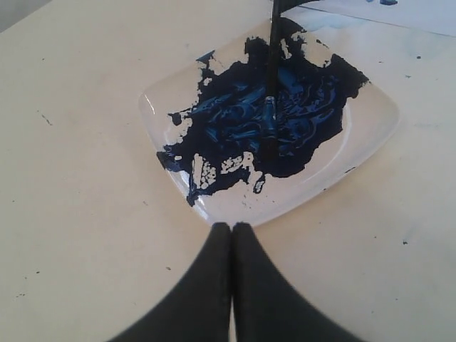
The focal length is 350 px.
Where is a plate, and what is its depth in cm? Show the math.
Location: (370, 121)
Endpoints: (174, 182), (347, 62)
Apparent size = sqrt((347 - 174)**2 + (182 - 62)**2) = 211 px
Physical size ~ 24.0 cm
Depth = focal length * physical size / apparent size = 350 * 24.0 / 211 = 39.8 cm
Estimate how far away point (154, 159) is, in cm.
40.3
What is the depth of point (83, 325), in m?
0.316
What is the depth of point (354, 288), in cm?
29.6
